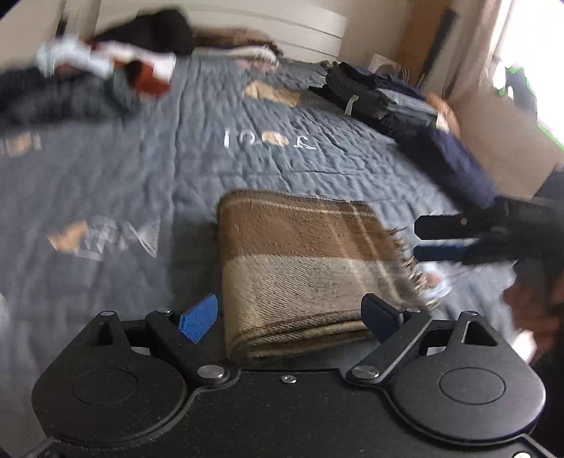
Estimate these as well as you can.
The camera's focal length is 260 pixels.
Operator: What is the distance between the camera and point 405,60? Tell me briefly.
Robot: It's about 163.9 centimeters away.
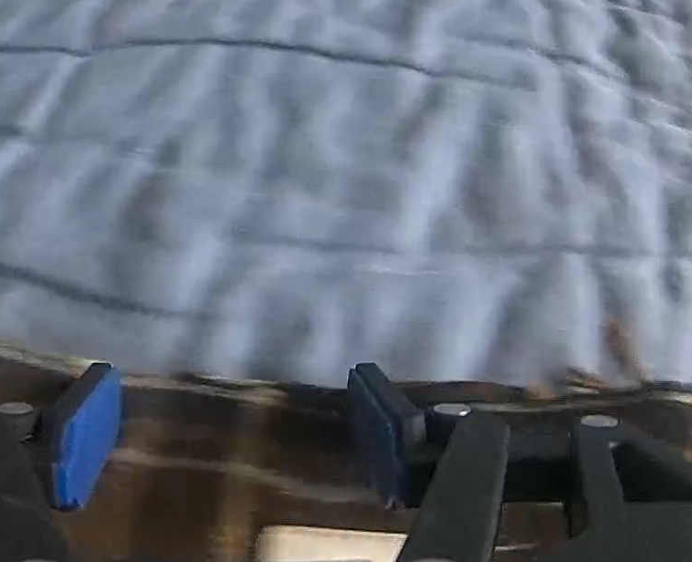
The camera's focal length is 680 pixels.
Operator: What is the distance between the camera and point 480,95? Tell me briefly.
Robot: It's about 24.4 centimeters away.
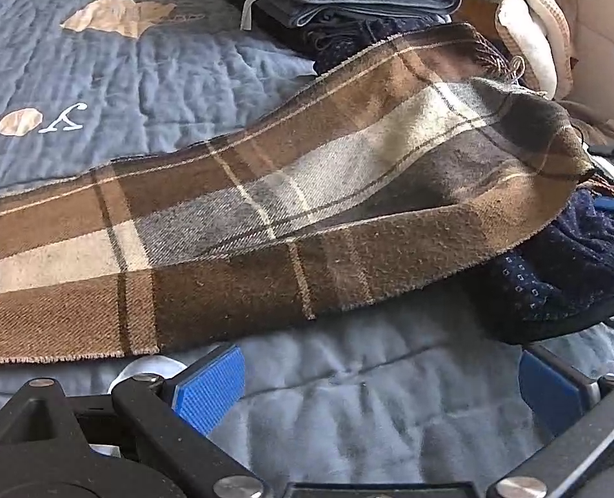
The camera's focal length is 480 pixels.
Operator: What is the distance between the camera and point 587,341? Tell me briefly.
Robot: It's about 36.4 centimeters away.
